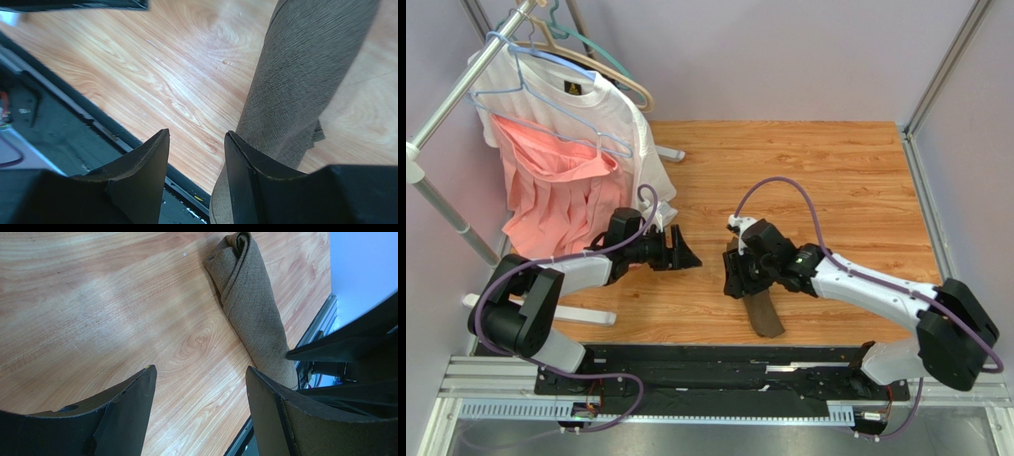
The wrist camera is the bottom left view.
Q1. How far away is the napkin located at (252, 311) from the hand's fingertips?
A1. Measured at the fingertips, my distance to the napkin located at (252, 311) is 12.7 cm.

